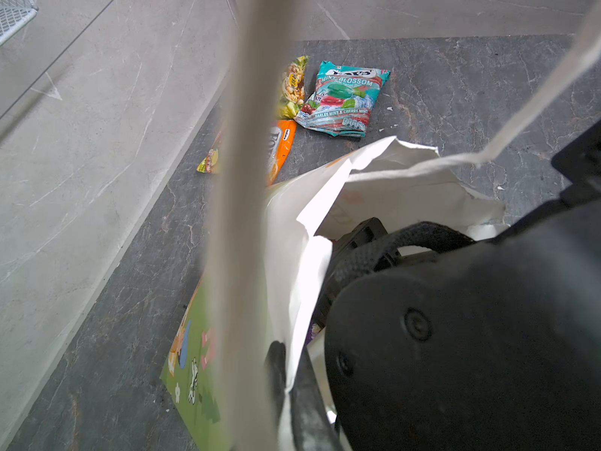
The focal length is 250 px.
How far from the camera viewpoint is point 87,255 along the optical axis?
16.35 inches

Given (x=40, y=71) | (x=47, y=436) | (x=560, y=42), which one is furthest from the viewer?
(x=560, y=42)

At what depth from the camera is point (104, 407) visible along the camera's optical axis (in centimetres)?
34.7

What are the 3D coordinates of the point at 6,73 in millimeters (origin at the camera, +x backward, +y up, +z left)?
(-290, 177, 368)

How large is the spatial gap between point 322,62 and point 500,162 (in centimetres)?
35.7

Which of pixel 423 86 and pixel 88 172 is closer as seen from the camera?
pixel 88 172

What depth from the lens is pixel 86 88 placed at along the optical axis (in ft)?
1.21

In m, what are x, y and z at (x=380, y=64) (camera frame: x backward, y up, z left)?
(-0.505, 0.304, -0.159)

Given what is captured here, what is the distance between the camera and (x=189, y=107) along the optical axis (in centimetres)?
54.0

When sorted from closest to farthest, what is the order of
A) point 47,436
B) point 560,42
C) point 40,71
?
point 40,71, point 47,436, point 560,42

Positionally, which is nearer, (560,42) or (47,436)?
(47,436)

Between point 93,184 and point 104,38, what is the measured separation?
0.22 metres

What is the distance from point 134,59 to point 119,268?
0.35m

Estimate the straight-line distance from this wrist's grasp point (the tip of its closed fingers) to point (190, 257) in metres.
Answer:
0.37

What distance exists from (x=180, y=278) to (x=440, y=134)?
470mm

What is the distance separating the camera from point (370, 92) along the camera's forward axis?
1.457ft

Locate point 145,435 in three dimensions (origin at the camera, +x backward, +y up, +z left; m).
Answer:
(-0.322, -0.250, 0.198)

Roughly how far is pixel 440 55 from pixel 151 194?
0.61m

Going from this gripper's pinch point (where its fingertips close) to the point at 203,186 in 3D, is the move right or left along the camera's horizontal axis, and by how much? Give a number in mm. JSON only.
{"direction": "left", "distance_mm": 182}

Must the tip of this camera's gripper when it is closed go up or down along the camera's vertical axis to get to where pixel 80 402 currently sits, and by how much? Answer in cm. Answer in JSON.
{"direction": "down", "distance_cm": 19.2}

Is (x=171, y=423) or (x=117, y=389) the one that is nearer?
(x=171, y=423)

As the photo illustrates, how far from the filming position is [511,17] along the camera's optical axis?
460 mm

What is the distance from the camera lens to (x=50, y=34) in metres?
0.32

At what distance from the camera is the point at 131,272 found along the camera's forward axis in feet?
1.40

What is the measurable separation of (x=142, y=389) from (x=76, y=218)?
270 mm

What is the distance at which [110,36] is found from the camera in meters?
0.38

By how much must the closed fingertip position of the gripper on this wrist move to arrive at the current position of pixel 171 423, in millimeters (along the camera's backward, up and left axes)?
(-224, -188, 159)
